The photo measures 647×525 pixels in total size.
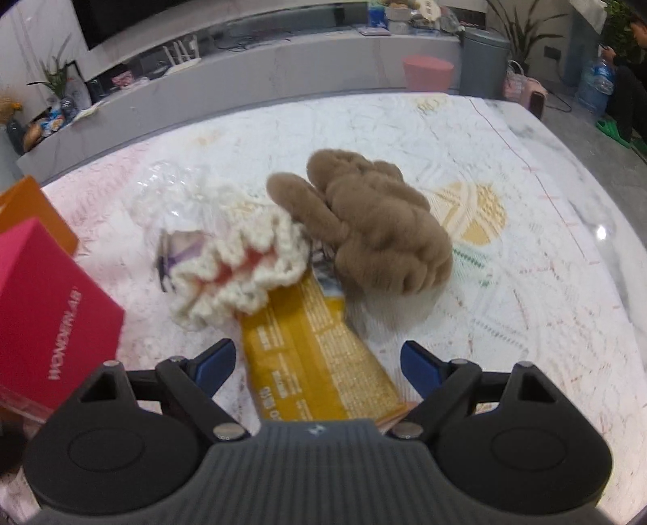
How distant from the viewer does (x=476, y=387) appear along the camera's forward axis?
0.075 meters

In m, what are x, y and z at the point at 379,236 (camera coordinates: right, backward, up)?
(0.029, -0.143, 0.017)

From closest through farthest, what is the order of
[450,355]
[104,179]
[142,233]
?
[450,355] < [142,233] < [104,179]

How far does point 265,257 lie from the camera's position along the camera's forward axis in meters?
0.145

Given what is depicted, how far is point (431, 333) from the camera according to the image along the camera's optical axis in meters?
0.179

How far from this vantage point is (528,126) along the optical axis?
331mm

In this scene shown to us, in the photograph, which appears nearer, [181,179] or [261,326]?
[261,326]

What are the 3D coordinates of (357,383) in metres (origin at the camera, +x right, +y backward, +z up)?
(0.018, -0.136, -0.053)

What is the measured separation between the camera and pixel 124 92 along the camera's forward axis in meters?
1.243

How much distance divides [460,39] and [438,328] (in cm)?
159.0

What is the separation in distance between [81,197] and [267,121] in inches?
12.37

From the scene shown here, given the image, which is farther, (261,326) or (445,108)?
(445,108)

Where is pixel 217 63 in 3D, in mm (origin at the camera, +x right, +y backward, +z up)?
(-505, -1176, 1029)

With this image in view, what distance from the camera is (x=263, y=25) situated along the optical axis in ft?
4.040

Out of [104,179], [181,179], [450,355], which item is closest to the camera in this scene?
[450,355]

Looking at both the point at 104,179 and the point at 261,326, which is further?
the point at 104,179

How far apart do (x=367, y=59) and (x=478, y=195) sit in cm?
137.0

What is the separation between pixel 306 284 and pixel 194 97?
5.271ft

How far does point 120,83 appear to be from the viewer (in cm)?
132.6

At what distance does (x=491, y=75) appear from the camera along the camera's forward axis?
103.6 cm

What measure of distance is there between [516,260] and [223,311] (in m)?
0.213

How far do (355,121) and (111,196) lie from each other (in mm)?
339

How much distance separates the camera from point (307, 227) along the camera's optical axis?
15.6cm
